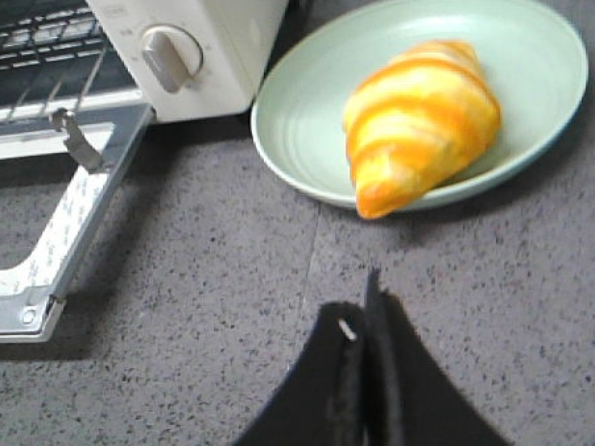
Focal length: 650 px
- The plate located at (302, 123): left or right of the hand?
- Easy: left.
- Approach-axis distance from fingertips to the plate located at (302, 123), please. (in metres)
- About 0.298m, forward only.
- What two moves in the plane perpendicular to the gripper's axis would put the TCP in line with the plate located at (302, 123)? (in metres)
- Move 0.035m left and 0.045m down.
